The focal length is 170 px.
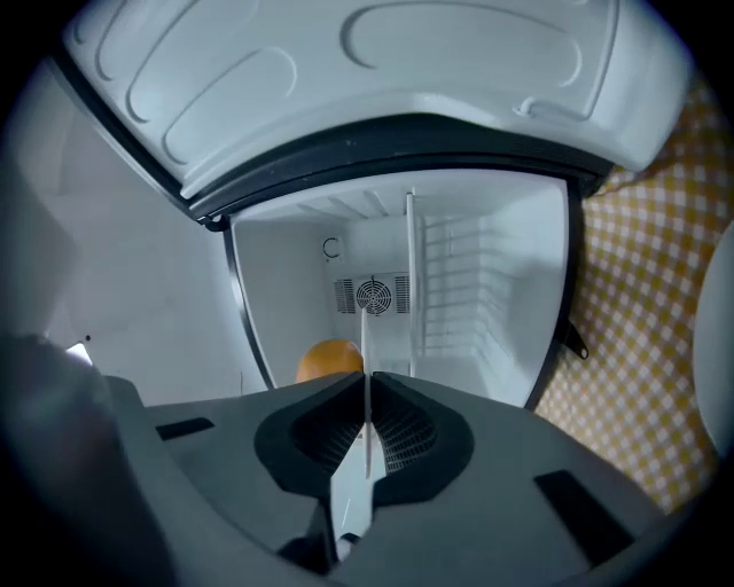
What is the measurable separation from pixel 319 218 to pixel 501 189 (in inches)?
10.80

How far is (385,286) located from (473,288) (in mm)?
199

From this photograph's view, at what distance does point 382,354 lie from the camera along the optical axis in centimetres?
45.1

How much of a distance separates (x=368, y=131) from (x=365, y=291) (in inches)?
13.37

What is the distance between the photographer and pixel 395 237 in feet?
1.20

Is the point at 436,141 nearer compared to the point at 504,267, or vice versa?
the point at 436,141

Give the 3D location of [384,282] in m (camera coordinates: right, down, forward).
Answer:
(0.037, -0.012, 0.395)

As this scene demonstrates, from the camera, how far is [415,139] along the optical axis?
0.09 m

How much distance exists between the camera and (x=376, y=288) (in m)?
0.40

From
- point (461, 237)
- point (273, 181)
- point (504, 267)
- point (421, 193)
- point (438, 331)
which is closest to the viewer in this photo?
point (273, 181)

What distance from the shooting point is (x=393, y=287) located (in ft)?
1.29

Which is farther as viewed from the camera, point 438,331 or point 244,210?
point 438,331

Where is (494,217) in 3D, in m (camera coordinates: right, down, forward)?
(0.226, -0.127, 0.258)

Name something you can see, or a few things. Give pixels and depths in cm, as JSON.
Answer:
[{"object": "bun", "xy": [330, 359], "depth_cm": 13.8}]

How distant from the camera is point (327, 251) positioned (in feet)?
1.33

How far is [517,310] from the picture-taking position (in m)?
0.22

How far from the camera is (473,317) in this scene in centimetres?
37.2

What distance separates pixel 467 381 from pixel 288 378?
37.9 centimetres
